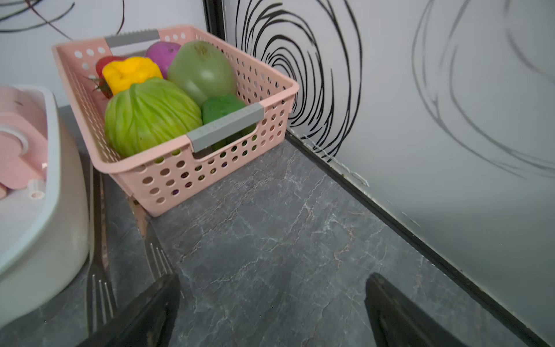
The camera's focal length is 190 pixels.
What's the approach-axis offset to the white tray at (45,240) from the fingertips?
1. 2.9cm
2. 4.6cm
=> 1.
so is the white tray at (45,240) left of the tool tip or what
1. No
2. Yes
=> 2.
